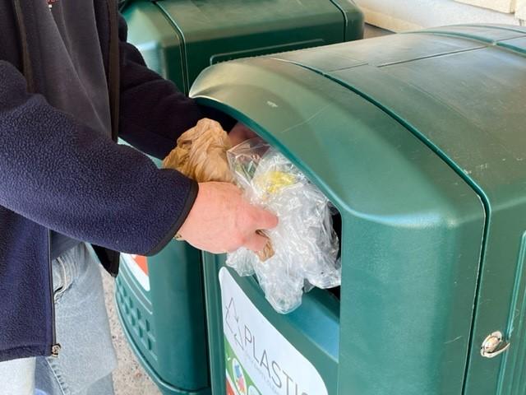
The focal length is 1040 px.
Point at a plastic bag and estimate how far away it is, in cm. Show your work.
Pixel: (292, 230)
Opposite edges: (258, 138), (299, 304)
Apparent span = √((299 - 258)² + (304 - 138)²) = 171 px
Real span ≈ 24.8 cm
Depth = focal length · real span / apparent span = 1040 · 24.8 / 171 = 150.8 cm
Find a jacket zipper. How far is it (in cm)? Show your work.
Pixel: (53, 305)
Opposite edges: (48, 230), (56, 356)
Apparent span = √((56 - 48)² + (356 - 230)²) = 126 px
Real span ≈ 20.1 cm
Depth = focal length · real span / apparent span = 1040 · 20.1 / 126 = 165.9 cm
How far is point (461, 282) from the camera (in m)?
1.293
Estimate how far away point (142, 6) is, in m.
2.070
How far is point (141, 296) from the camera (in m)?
2.337
